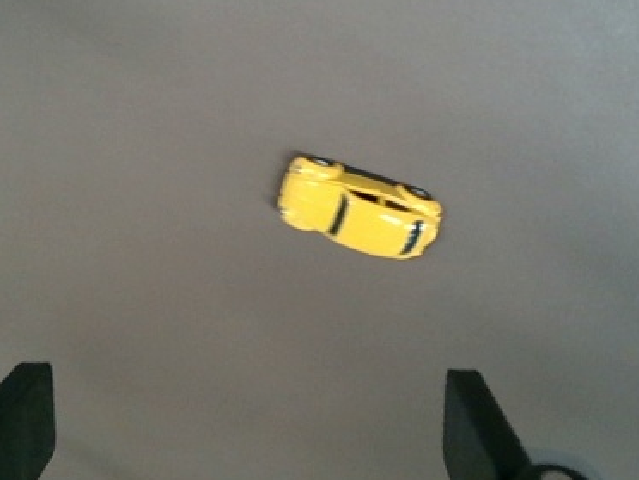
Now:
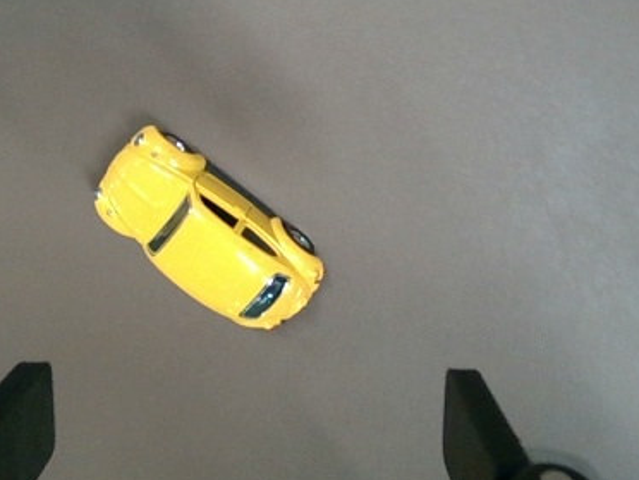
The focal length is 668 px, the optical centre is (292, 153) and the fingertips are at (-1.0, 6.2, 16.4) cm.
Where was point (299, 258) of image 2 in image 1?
[424, 206]
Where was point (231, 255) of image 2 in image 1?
[382, 220]
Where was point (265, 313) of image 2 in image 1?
[414, 247]
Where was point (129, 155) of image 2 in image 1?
[293, 180]
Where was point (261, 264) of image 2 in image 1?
[402, 218]
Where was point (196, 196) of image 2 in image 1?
[348, 192]
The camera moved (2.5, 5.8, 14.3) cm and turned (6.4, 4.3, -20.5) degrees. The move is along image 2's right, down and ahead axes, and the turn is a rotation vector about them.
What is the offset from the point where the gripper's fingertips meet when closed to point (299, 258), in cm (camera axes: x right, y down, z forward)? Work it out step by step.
Same point in image 1: (424, 206)
Lens distortion: small
With the camera's turn undone = (424, 206) rotated by (-6.4, -4.3, 20.5) degrees = (335, 314)
Parallax in y = 314 - 258 = 56 px
Pixels from centre = 314 - 153 = 161 px
Depth = (focal length * move down - pixels from centre * move ahead) / parallax = (668 * 5.8 - 161 * 14.3) / 56 = (3874.4 - 2302.3) / 56 = 1572.1 / 56 = 28.1 cm
Right of the camera = (x - centre x) * depth / focal length = (299 - 292) * 28.1 / 668 = 0.3 cm
Down from the camera = (y - centre y) * depth / focal length = (258 - 153) * 28.1 / 668 = 4.4 cm
Offset = (right, down, depth) - fingertips = (0.3, 4.4, 28.1) - (-1.0, 6.2, 16.4) = (1.3, -1.8, 11.7) cm
Between the fingers? no
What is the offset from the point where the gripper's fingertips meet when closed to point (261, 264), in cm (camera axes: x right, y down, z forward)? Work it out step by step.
Same point in image 1: (402, 218)
Lens distortion: small
With the camera's turn undone = (402, 218) rotated by (-6.4, -4.3, 20.5) degrees = (310, 318)
Parallax in y = 318 - 264 = 54 px
Pixels from centre = 318 - 153 = 165 px
Depth = (focal length * move down - pixels from centre * move ahead) / parallax = (668 * 5.8 - 165 * 14.3) / 54 = (3874.4 - 2359.5) / 54 = 1514.9 / 54 = 28.1 cm
Right of the camera = (x - centre x) * depth / focal length = (261 - 292) * 28.1 / 668 = -1.3 cm
Down from the camera = (y - centre y) * depth / focal length = (264 - 153) * 28.1 / 668 = 4.7 cm
Offset = (right, down, depth) - fingertips = (-1.3, 4.7, 28.1) - (-1.0, 6.2, 16.4) = (-0.3, -1.5, 11.7) cm
Between the fingers? no
